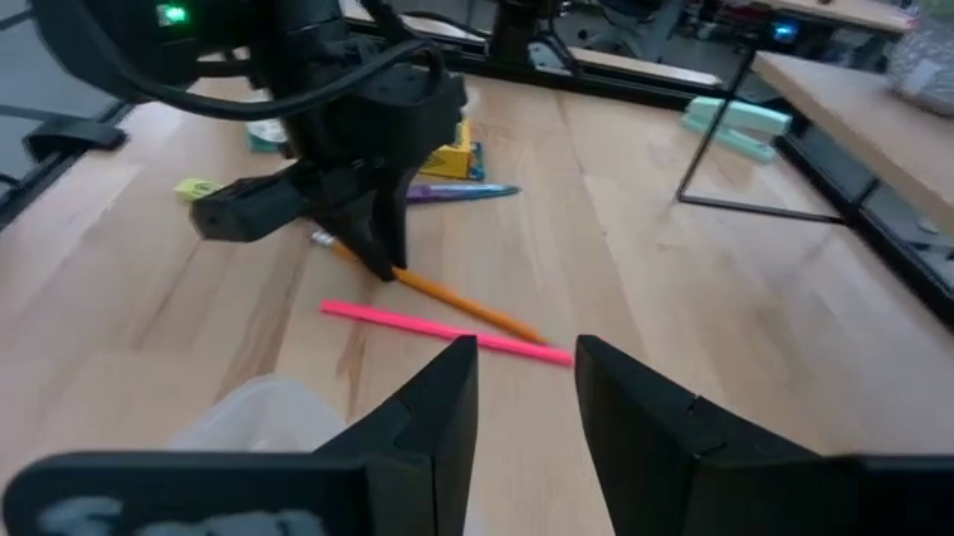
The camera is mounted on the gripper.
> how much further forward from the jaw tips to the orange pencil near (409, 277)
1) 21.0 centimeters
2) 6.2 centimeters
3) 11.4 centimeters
1
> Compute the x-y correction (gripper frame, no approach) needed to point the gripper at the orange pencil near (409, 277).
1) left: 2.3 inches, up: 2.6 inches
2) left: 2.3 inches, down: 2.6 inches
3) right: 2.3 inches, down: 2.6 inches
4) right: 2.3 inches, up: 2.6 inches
2
